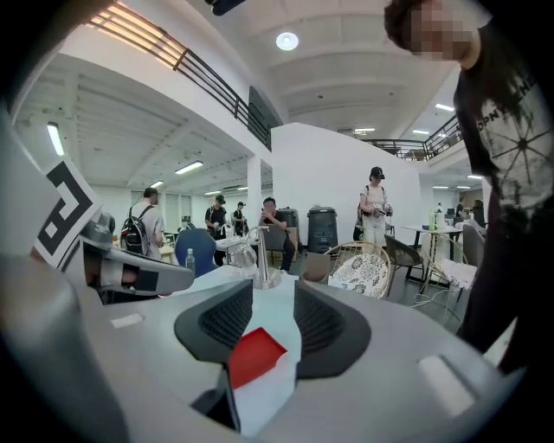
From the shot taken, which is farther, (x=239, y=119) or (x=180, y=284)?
(x=239, y=119)

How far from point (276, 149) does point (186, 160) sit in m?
2.513

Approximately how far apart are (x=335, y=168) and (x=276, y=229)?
217.5cm

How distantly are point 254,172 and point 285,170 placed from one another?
898mm

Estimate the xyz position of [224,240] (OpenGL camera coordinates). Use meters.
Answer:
(-0.903, -0.402, -2.228)

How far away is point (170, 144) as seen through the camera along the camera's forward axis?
1929 mm

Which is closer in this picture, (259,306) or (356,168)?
(259,306)

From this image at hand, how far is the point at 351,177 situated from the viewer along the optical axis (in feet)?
8.825

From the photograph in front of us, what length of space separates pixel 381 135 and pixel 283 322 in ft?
22.806

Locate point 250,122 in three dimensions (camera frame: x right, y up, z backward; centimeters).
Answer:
(-63.8, 247.5, -290.7)

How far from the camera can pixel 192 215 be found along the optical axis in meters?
4.889

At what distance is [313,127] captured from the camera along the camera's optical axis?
9.759ft

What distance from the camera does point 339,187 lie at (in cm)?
278.8

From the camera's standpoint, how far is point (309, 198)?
304.7cm

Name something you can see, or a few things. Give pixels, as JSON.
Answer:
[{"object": "red tray", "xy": [254, 355]}]

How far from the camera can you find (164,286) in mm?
97

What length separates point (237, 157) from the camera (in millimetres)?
3323
